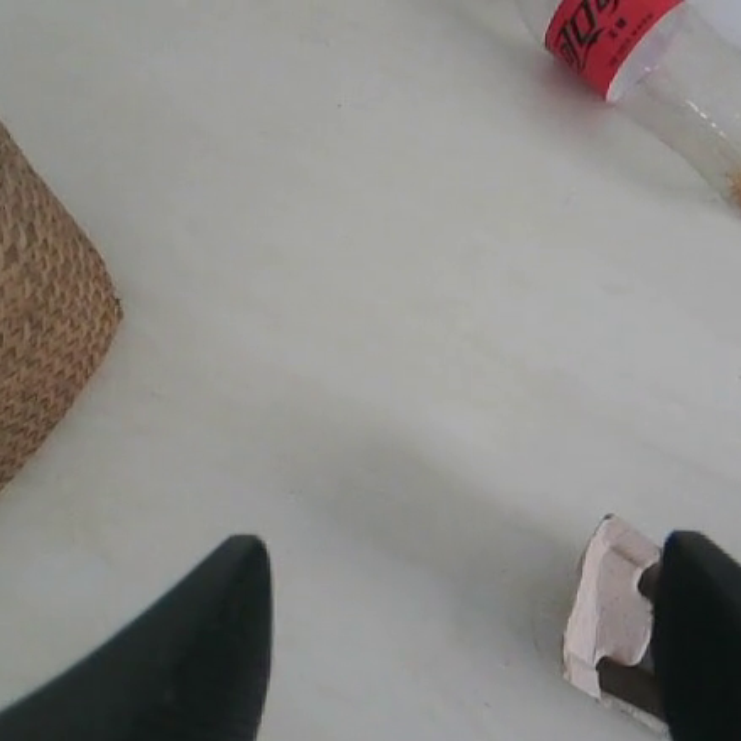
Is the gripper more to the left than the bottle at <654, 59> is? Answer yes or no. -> yes
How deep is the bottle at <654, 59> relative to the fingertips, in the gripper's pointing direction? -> about 406 mm
